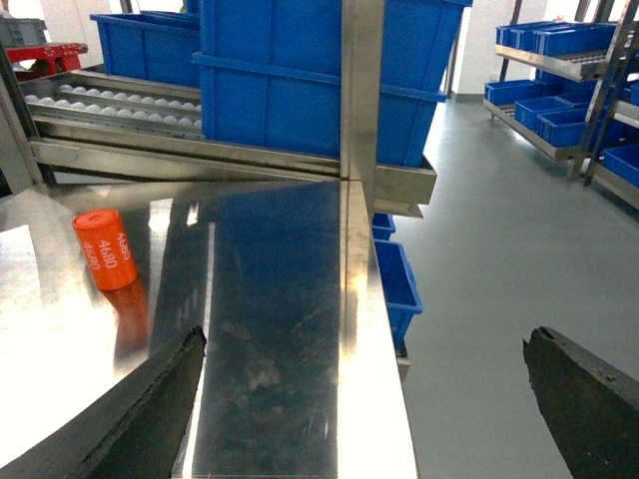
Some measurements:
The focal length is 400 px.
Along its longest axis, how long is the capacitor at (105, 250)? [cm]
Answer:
Around 9.1 cm.
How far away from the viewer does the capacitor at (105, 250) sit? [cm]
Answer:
Around 42.5 cm.
